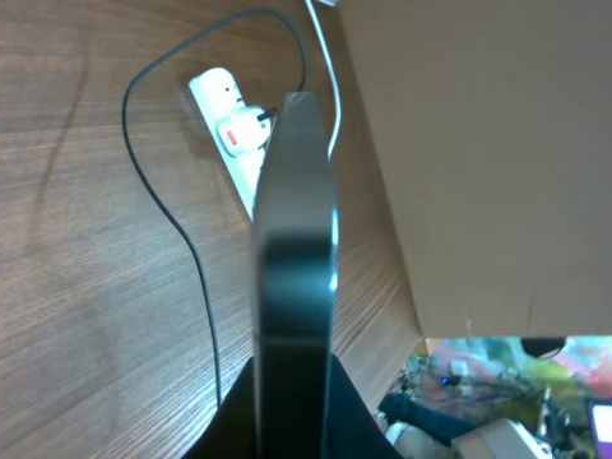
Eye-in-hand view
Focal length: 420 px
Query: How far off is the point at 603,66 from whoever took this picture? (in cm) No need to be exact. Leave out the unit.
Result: 65
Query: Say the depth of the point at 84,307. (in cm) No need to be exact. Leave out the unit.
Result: 36
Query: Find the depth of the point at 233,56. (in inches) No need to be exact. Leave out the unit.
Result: 23
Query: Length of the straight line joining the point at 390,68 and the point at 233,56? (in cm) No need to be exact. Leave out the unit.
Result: 37
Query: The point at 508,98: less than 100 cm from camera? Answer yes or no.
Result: Yes.
